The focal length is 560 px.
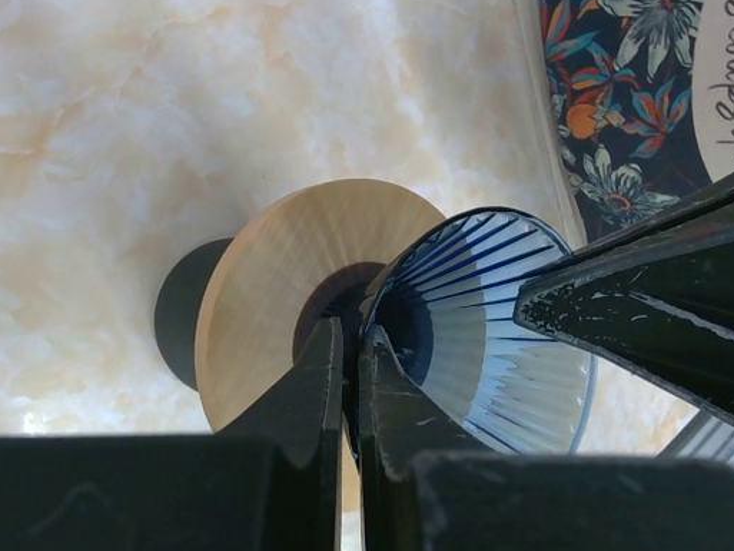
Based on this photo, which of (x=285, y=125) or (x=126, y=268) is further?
(x=285, y=125)

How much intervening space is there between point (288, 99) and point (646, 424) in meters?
0.484

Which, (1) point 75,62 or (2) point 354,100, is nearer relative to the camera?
(1) point 75,62

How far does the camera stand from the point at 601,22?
1.288ft

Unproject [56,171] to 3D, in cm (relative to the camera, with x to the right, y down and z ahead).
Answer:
(-15.3, -5.1, 26.8)

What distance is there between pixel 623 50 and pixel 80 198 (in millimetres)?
353

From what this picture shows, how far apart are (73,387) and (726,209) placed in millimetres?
283

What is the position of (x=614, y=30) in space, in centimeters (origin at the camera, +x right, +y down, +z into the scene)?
(17.1, -16.9, 38.6)

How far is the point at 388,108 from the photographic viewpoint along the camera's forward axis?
0.380 metres

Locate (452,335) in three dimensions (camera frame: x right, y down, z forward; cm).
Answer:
(2.9, 2.0, 19.0)

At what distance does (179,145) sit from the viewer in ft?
0.989

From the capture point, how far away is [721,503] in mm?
32

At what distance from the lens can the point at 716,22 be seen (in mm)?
320

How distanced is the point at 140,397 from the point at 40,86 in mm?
165

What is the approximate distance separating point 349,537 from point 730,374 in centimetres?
28.8

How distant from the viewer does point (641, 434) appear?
0.573 m

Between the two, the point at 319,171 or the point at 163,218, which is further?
the point at 319,171

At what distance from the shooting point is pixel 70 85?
0.269 meters

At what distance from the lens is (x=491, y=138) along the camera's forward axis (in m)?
0.437

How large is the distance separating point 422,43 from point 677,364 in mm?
306

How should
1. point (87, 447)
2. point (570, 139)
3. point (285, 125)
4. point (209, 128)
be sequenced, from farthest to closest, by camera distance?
point (570, 139) → point (285, 125) → point (209, 128) → point (87, 447)

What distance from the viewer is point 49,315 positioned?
26.9 centimetres

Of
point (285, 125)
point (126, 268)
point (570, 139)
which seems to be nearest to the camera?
point (126, 268)
